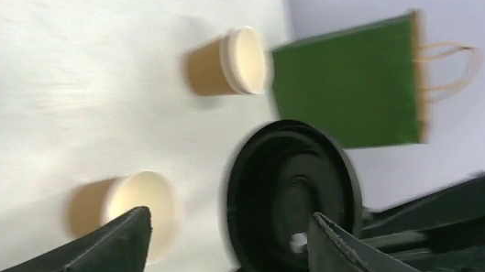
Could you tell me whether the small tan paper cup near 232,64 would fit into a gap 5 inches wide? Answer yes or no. yes
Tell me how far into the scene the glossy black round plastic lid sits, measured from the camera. ~8.1 inches
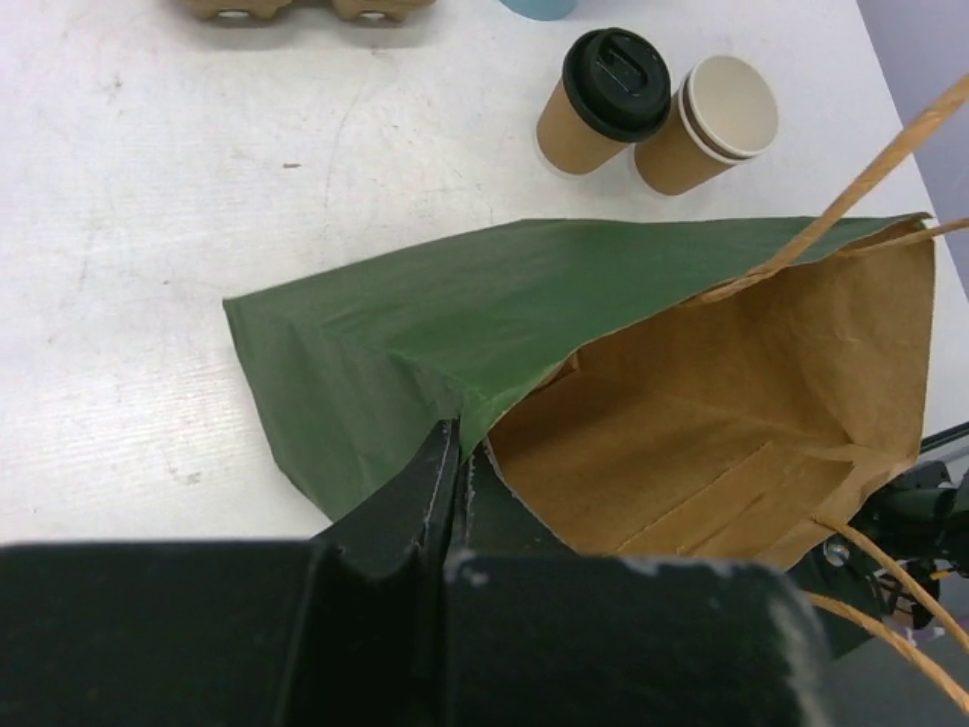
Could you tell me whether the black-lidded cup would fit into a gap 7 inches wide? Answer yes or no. yes
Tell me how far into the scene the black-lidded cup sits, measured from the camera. ~16.4 inches
